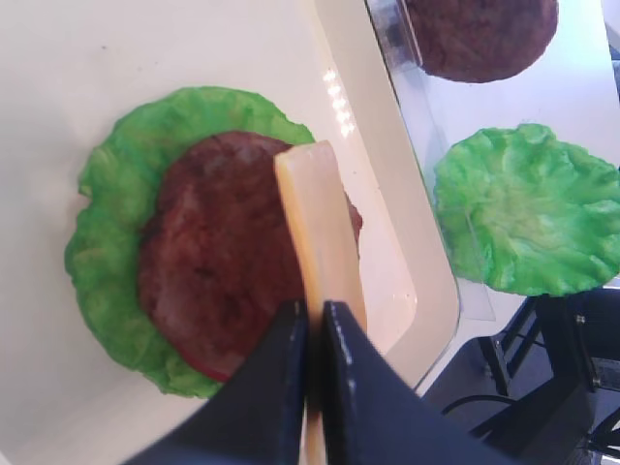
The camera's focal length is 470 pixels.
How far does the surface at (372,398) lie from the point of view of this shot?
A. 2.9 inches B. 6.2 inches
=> A
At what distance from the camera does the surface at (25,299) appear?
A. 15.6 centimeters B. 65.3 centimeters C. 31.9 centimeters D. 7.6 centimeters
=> A
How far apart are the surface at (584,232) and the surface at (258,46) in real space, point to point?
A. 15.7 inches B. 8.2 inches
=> B
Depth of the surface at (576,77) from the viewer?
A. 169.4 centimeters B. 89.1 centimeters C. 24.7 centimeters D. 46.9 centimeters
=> D
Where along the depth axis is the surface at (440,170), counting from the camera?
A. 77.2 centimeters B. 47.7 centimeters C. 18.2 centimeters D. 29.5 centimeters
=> D
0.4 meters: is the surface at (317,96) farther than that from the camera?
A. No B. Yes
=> A
